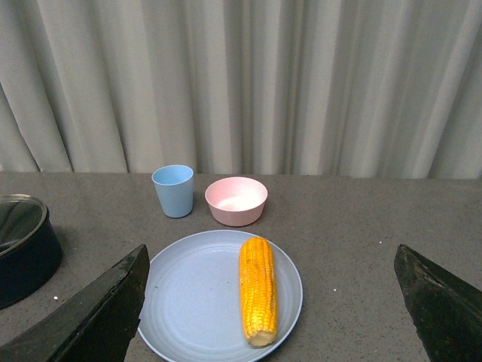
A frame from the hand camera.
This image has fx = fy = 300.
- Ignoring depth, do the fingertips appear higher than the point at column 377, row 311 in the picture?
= yes
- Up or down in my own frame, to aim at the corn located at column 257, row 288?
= down
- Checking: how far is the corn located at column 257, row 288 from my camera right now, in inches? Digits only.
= 14.7
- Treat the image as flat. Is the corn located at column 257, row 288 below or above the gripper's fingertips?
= below
